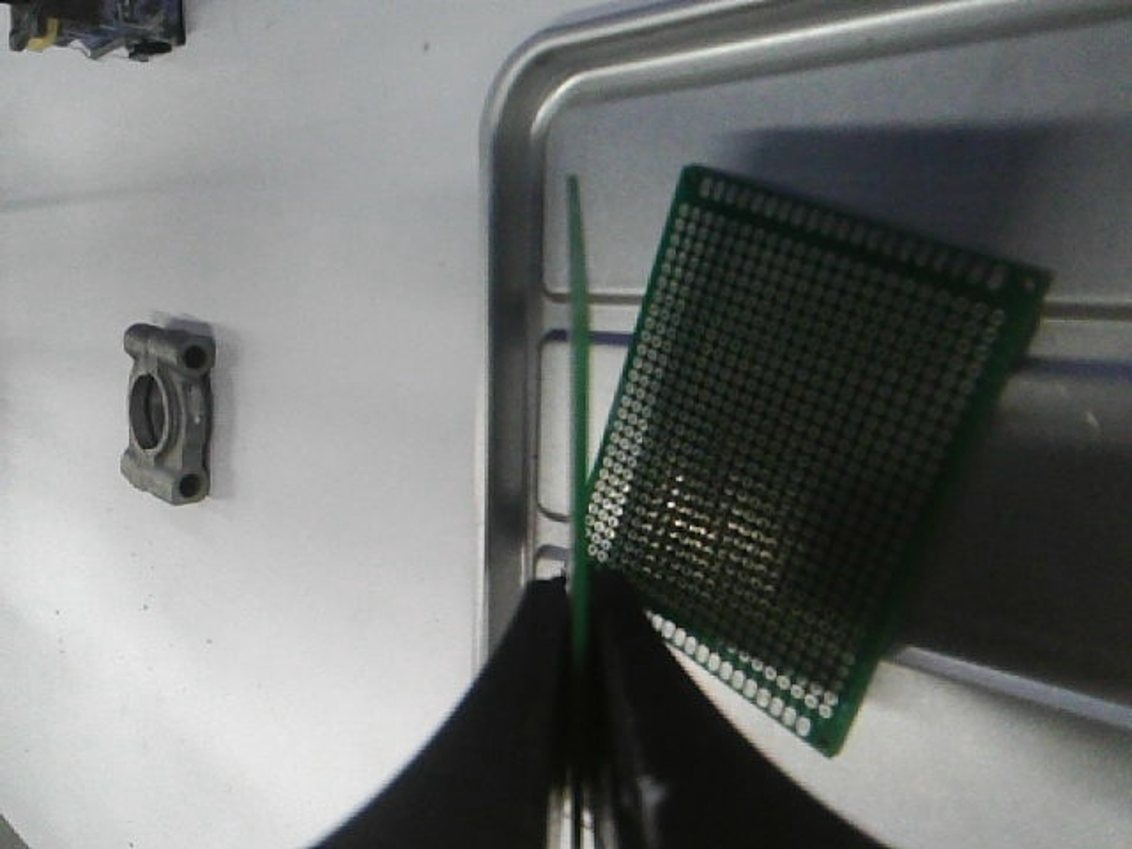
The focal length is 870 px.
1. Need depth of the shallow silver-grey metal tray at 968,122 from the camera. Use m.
I'd say 0.121 m.
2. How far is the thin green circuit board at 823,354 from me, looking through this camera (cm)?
It's 13.5 cm away.
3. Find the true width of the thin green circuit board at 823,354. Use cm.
I'd put it at 5.9 cm.
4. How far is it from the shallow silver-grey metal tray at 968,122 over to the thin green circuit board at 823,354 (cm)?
3.7 cm
